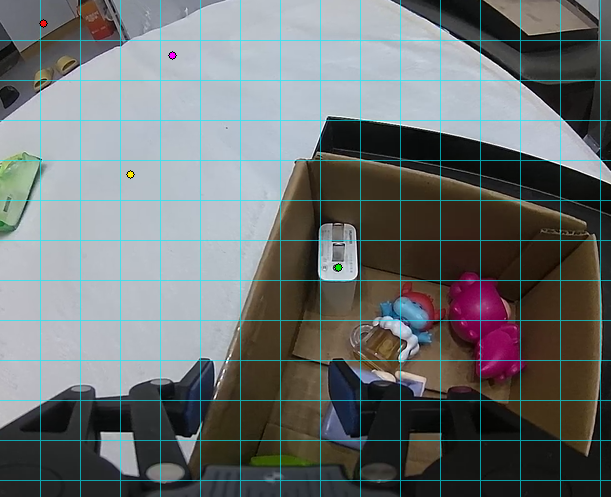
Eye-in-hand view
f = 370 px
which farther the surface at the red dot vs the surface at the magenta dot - the surface at the red dot
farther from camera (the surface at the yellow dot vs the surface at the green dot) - the surface at the yellow dot
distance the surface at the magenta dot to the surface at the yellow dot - 9.1 inches
